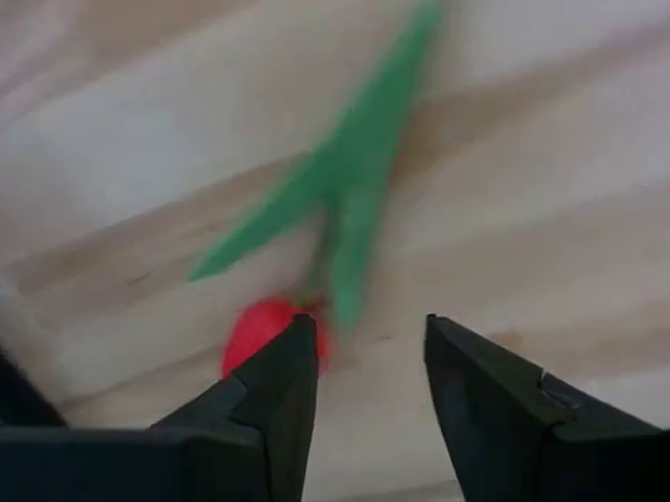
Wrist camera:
1. I need the depth offset of the surface at column 83, row 370 relative to the surface at column 406, row 88, please.
Approx. 8 centimeters
2. Along the viewing direction, how far away is the surface at column 553, row 148?
Approx. 14 centimeters
3. between the surface at column 189, row 364 and the surface at column 586, row 313 which is further from camera
The surface at column 189, row 364
4. What is the direct line distance between the surface at column 553, row 148 and the surface at column 83, row 370?
Approx. 22 centimeters
5. How far is the surface at column 189, row 364 from the surface at column 92, row 112?
Approx. 11 centimeters
6. Guess how far the surface at column 92, row 112 is from the lens.
Approx. 15 centimeters
7. How far does the surface at column 515, row 274 lie from the point of view of this shot?
Approx. 16 centimeters
